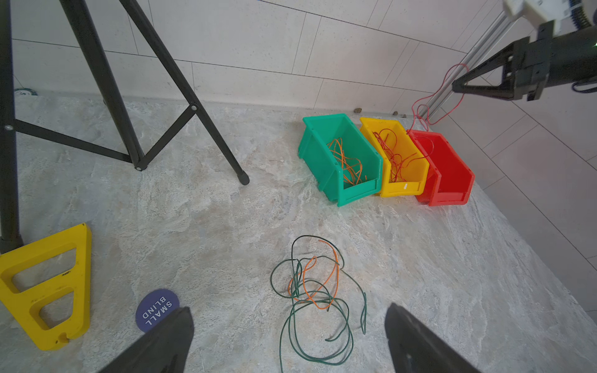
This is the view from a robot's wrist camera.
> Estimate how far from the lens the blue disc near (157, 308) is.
26.0 cm
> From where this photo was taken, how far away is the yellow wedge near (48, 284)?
23.6 cm
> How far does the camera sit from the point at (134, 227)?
30.5 cm
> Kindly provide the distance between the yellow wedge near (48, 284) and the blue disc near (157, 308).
11.8 cm
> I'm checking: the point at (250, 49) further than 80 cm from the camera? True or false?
false
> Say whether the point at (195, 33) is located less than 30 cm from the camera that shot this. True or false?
false
